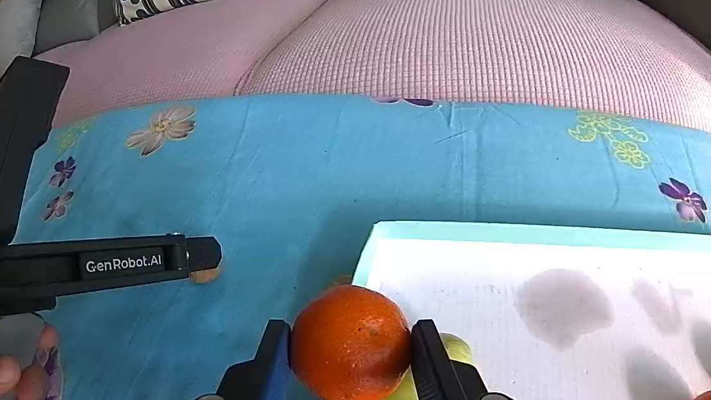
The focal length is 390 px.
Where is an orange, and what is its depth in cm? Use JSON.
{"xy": [349, 345], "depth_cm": 11.1}
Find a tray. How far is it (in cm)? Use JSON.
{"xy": [572, 234], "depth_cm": 19.7}
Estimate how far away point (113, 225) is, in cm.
29.8
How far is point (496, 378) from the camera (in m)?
0.178
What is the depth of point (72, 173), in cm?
36.5
